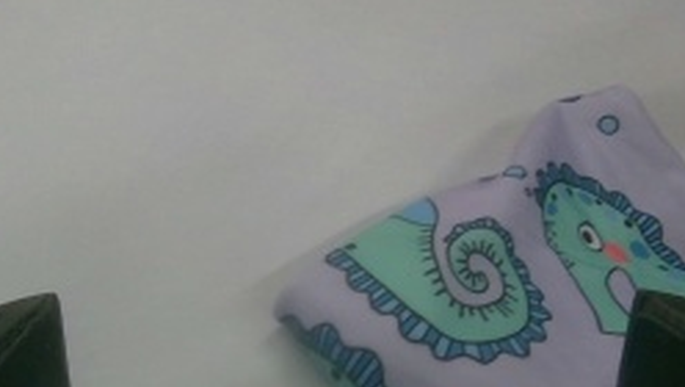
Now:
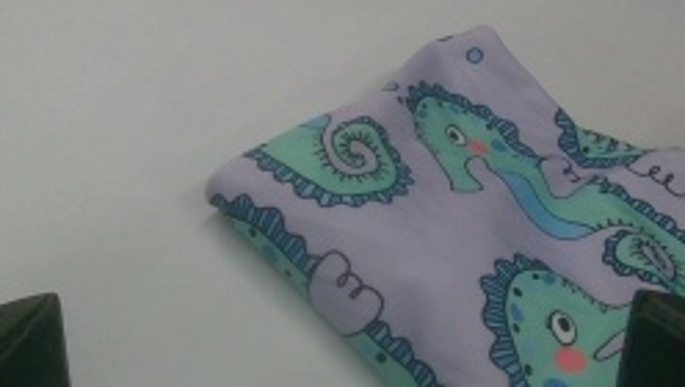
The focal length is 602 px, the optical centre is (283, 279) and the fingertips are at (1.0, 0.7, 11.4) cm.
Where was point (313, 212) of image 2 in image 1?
[425, 366]
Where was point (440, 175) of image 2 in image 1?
[581, 304]
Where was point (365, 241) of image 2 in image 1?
out of view
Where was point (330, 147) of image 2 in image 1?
[444, 264]
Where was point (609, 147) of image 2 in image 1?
out of view
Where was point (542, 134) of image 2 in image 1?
out of view
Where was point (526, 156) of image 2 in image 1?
[674, 266]
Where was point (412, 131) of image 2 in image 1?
[541, 234]
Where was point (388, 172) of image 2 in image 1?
[516, 301]
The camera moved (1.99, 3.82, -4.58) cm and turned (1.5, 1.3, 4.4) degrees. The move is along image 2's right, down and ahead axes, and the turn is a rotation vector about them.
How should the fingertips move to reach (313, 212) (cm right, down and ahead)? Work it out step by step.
In image 1: (425, 366)
Lens distortion: small
Corrected for the turn = (425, 366) rotated by (-1.5, -1.3, -4.4) degrees = (418, 371)
Disparity in y = 371 − 212 = 159 px
Pixels from centre = 371 − 279 = 92 px
Depth = (focal length × move down − pixels from centre × move ahead) ÷ disparity = (602 × 3.82 − 92 × (-4.58)) ÷ 159 = (2299.64 − (-421.36)) ÷ 159 = 2721 ÷ 159 = 17.1 cm
Right of the camera = (x − centre x) × depth ÷ focal length = (313 − 283) × 17.1 ÷ 602 = 0.9 cm
Down from the camera = (y − centre y) × depth ÷ focal length = (212 − 279) × 17.1 ÷ 602 = -1.9 cm
Offset = (right, down, depth) − fingertips = (0.9, -1.9, 17.1) − (1.0, 0.7, 11.4) = (-0.1, -2.6, 5.7) cm
Is that point where the fingertips would close? no
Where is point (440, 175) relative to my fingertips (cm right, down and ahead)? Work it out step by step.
In image 1: (581, 304)
Lens distortion: small
Corrected for the turn = (581, 304) rotated by (-1.5, -1.3, -4.4) degrees = (566, 297)
Disparity in x = 566 − 440 = 126 px
Pixels from centre = 566 − 283 = 283 px
Depth = (focal length × move right − pixels from centre × move ahead) ÷ disparity = (602 × 1.99 − 283 × (-4.58)) ÷ 126 = (1197.98 − (-1296.14)) ÷ 126 = 2494.12 ÷ 126 = 19.8 cm
Right of the camera = (x − centre x) × depth ÷ focal length = (440 − 283) × 19.8 ÷ 602 = 5.2 cm
Down from the camera = (y − centre y) × depth ÷ focal length = (175 − 279) × 19.8 ÷ 602 = -3.4 cm
Offset = (right, down, depth) − fingertips = (5.2, -3.4, 19.8) − (1.0, 0.7, 11.4) = (4.2, -4.1, 8.4) cm
Is that point where the fingertips would close? no
